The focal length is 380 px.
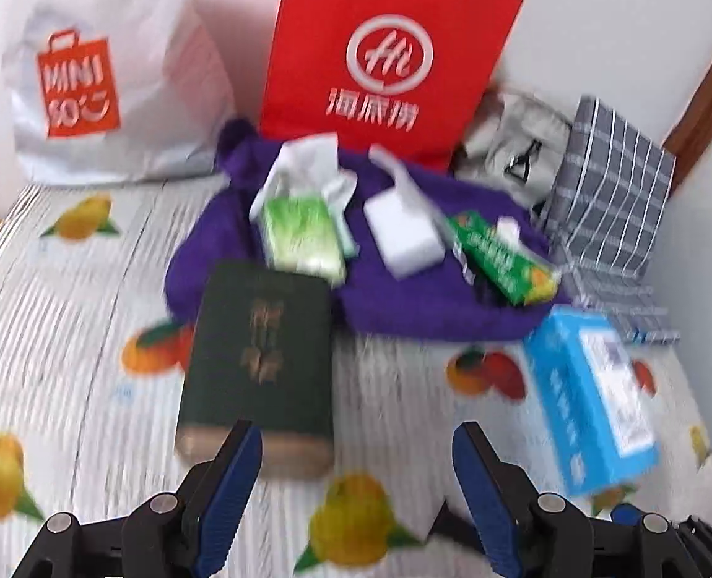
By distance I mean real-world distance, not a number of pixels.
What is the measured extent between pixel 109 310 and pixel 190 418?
0.15 meters

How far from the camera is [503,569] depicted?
60 millimetres

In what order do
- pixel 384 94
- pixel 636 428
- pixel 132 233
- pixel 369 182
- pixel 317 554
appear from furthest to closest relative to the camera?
pixel 369 182, pixel 384 94, pixel 132 233, pixel 636 428, pixel 317 554

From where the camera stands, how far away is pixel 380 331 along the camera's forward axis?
0.910 feet

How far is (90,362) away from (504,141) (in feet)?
1.61

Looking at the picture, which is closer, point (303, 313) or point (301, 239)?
point (303, 313)

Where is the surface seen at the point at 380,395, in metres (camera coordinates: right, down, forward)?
(0.018, 0.076, 0.265)

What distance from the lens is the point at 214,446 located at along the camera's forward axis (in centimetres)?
15.6

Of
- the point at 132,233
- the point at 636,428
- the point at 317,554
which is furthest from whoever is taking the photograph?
the point at 132,233

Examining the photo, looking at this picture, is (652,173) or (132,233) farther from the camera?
(652,173)

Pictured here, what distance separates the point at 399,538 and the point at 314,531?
0.06 m

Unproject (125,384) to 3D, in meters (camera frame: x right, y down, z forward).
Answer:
(-0.154, 0.060, 0.216)

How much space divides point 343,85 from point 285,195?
5.89 inches

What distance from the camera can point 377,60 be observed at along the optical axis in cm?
33.0

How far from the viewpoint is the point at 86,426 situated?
0.615ft

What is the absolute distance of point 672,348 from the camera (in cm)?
44.2

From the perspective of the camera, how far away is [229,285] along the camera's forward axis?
0.21 meters

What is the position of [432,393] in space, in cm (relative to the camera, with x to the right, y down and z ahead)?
(5.8, 7.9, 27.8)

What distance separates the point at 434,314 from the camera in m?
0.28

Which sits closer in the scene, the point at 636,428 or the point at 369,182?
the point at 636,428

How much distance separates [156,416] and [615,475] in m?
0.33

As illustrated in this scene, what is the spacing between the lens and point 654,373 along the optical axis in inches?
15.13

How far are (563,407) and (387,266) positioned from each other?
0.19m
